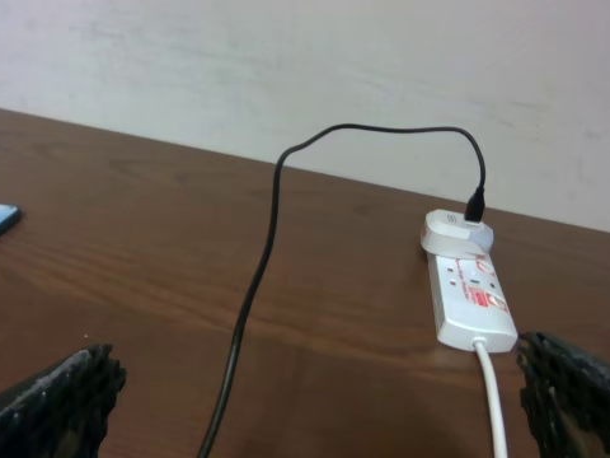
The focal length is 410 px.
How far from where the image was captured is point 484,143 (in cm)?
57.2

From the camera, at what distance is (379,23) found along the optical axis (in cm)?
52.1

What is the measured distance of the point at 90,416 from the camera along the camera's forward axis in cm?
8.8

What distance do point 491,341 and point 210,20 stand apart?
512 millimetres

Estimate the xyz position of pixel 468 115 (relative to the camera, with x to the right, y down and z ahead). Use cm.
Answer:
(22.3, -15.5, 55.7)

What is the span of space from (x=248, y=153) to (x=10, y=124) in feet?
1.208

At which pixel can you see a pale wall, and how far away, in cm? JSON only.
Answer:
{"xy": [414, 64], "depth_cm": 53.7}

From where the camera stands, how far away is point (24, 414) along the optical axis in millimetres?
69

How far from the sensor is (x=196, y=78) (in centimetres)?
58.8

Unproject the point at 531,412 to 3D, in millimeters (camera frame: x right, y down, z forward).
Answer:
(48, 39, 86)

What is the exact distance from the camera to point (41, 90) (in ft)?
2.087

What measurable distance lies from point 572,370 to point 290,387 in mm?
238

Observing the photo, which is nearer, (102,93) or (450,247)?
(450,247)

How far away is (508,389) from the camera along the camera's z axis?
1.017ft

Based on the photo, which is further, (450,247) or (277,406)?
(450,247)

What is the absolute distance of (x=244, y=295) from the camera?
36.6 centimetres

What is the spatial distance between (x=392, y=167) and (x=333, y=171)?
87 millimetres

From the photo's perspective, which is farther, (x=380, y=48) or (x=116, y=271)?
(x=380, y=48)
